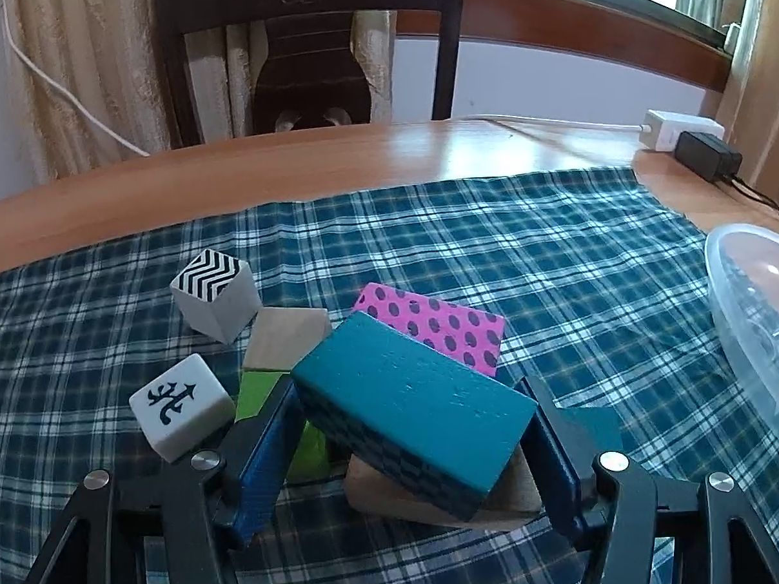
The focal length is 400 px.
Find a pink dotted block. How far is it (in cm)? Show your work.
Position in the image: (433, 328)
Edge pixels: (369, 283), (500, 349)
Size in the image = √((500 − 369)² + (349 − 283)²) = 147 px
True size ≈ 6.0 cm
Depth = focal length × true size ÷ size in the image = 400 × 6.0 ÷ 147 = 16.3 cm
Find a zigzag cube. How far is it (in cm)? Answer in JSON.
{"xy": [213, 291], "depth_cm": 16.1}
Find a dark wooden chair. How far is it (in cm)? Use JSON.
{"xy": [303, 33], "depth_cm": 42.2}
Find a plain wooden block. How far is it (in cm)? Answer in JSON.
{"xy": [407, 498], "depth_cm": 10.5}
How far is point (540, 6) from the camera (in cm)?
59.3
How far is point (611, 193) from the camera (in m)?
0.305
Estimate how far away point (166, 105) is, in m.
0.480
